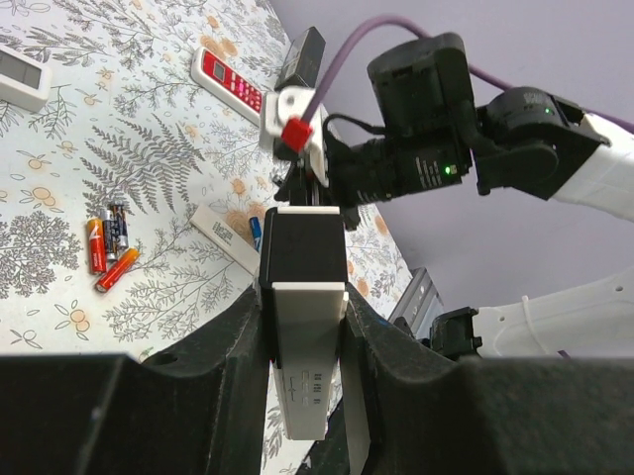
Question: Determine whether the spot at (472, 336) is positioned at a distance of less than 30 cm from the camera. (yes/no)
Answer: no

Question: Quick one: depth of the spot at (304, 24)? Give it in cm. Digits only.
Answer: 74.3

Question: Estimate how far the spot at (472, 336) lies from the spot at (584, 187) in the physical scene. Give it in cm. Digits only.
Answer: 25.1

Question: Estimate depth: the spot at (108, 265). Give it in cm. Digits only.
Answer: 30.1

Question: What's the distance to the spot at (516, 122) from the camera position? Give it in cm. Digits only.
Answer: 27.8

